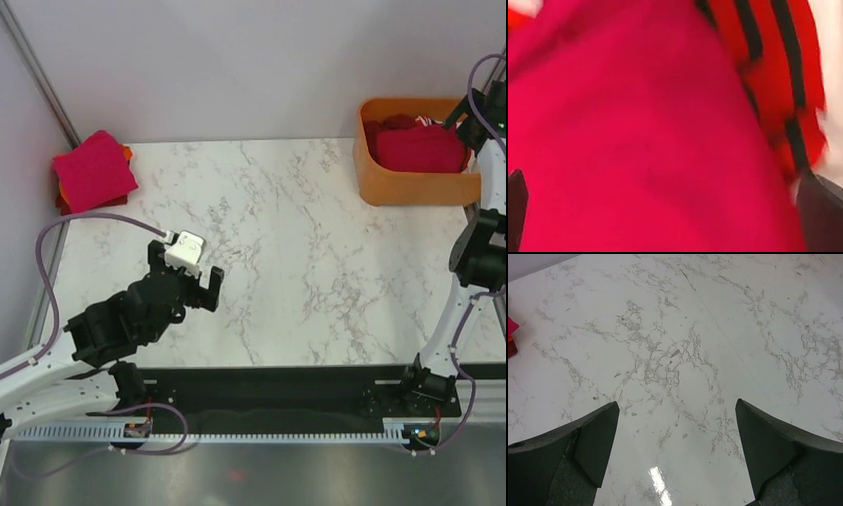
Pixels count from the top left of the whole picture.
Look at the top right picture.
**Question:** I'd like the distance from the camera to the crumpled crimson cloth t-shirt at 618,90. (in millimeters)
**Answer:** 227 mm

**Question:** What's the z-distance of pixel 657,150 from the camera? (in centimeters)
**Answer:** 22.3 cm

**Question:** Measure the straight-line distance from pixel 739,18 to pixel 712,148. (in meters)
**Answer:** 0.074 m

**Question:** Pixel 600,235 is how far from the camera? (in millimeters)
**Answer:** 239 mm

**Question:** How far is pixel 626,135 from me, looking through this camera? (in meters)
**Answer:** 0.227 m

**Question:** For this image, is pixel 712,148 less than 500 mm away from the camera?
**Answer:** Yes

